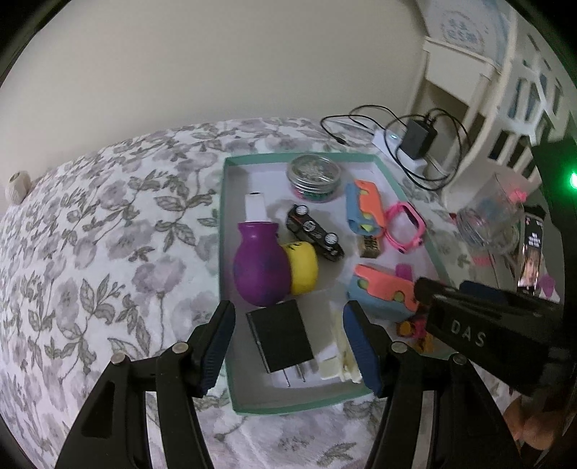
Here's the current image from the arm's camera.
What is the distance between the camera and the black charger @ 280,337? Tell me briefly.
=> Maybe 0.16 m.
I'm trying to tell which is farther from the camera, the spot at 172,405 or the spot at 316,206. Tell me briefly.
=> The spot at 316,206, I'd say.
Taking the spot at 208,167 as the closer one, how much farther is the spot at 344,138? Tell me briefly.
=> 0.08 m behind.
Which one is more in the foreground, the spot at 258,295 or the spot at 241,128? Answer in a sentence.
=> That's the spot at 258,295.
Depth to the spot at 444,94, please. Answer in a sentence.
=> It's about 0.39 m away.
